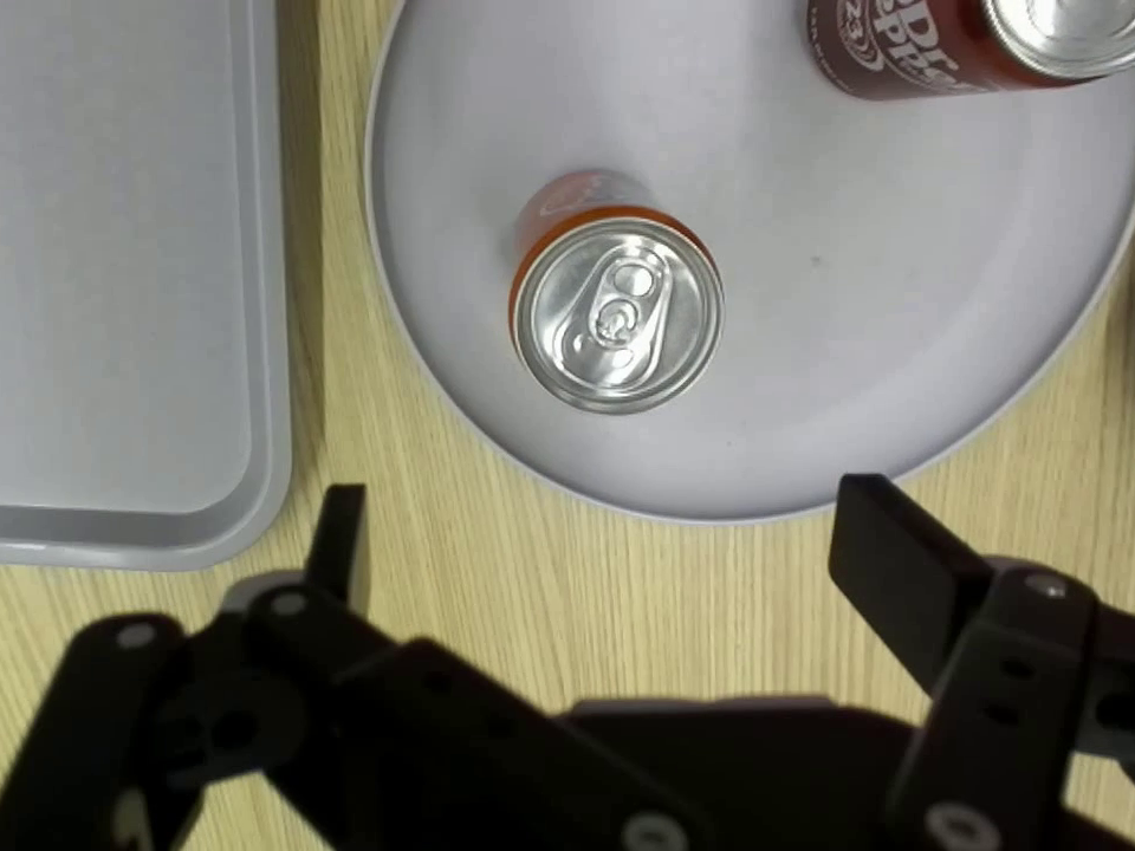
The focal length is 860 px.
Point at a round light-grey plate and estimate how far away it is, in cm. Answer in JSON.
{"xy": [912, 226], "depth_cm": 31.3}
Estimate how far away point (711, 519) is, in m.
0.34
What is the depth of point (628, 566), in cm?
37.2
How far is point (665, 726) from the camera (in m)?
0.09
